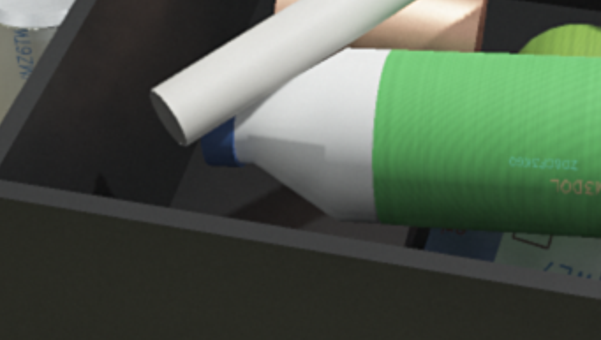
<question>is the spot at pixel 263,141 behind the spot at pixel 452,50 depth-wise</question>
<answer>No.</answer>
<question>is the spot at pixel 379,46 behind the spot at pixel 46,268 depth-wise</question>
<answer>Yes.</answer>
<question>is the spot at pixel 332,312 behind the spot at pixel 73,177 depth-wise</question>
<answer>No.</answer>
